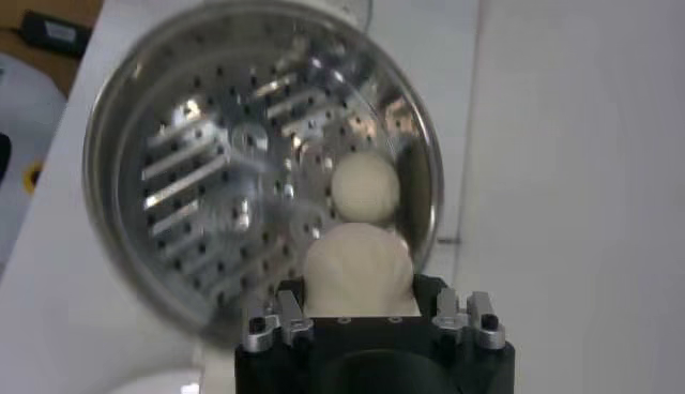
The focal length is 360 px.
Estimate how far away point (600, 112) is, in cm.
43.8
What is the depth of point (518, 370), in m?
0.455
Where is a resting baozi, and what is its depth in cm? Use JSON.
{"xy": [366, 186], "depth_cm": 35.8}
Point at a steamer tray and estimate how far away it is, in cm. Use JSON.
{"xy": [215, 182], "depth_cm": 33.3}
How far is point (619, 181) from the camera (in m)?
0.400
